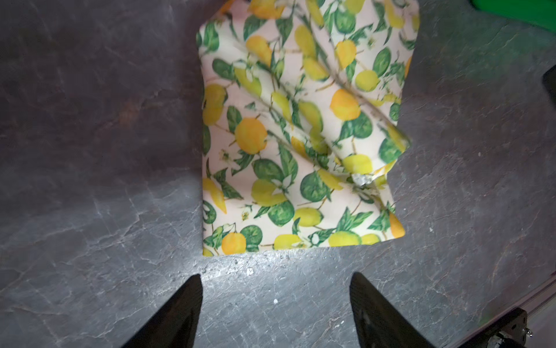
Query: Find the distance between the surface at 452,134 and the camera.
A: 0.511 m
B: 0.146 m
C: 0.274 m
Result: C
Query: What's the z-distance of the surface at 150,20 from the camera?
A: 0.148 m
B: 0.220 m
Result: A
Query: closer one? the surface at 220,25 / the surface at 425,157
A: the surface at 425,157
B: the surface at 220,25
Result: B
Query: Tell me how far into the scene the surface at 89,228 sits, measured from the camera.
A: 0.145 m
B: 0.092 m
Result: A
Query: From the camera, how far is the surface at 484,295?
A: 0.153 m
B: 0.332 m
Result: B
